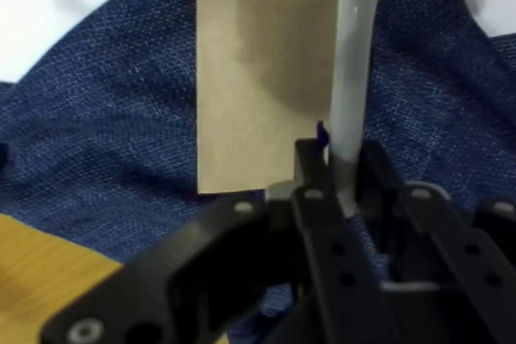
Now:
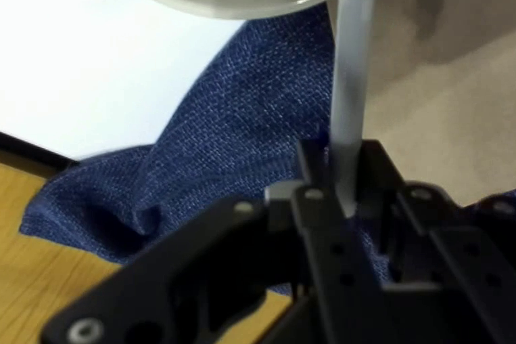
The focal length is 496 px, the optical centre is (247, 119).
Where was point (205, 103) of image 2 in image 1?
[75, 49]
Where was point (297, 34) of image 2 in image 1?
[169, 6]
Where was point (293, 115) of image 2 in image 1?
[153, 81]
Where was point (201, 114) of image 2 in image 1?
[69, 59]
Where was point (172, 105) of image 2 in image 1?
[44, 47]
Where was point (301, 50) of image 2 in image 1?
[171, 23]
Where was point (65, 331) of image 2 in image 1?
on the gripper
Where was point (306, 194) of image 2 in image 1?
on the gripper
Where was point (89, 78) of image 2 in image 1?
out of view
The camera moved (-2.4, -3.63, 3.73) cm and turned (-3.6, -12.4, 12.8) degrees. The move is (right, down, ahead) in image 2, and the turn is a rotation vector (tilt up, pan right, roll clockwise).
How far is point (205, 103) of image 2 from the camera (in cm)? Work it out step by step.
Match in image 1: (75, 49)
Lens distortion: small
Corrected for the turn = (75, 49) rotated by (3.6, 12.4, -12.8) degrees = (173, 48)
Disparity in y = 48 − 103 = -55 px
Pixels from centre = 48 − 119 = -71 px
Depth = (focal length × move down − pixels from centre × move ahead) ÷ disparity = (496 × (-3.63) − (-71) × 3.73) ÷ (-55) = (-1800.48 − (-264.83)) ÷ (-55) = -1535.65 ÷ (-55) = 27.9 cm
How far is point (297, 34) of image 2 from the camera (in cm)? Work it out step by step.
Match in image 1: (169, 6)
Lens distortion: small
Corrected for the turn = (169, 6) rotated by (3.6, 12.4, -12.8) degrees = (249, -17)
Disparity in y = -17 − 34 = -51 px
Pixels from centre = -17 − 119 = -136 px
Depth = (focal length × move down − pixels from centre × move ahead) ÷ disparity = (496 × (-3.63) − (-136) × 3.73) ÷ (-51) = (-1800.48 − (-507.28)) ÷ (-51) = -1293.2 ÷ (-51) = 25.4 cm
